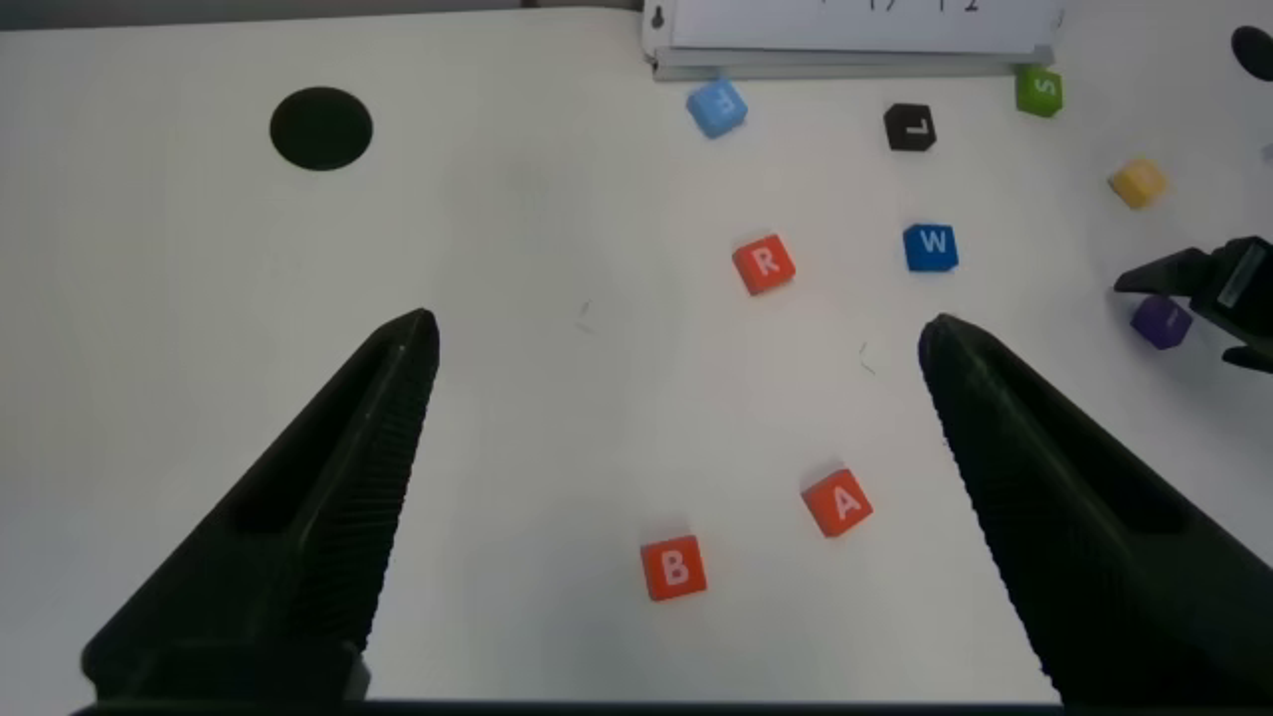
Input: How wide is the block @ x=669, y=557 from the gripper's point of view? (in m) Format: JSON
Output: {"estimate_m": 0.031}
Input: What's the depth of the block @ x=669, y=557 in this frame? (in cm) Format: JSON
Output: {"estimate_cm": 34.9}
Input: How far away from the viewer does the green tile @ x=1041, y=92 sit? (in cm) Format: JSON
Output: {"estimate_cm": 49.3}
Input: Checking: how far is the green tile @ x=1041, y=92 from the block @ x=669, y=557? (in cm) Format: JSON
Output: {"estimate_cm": 45.7}
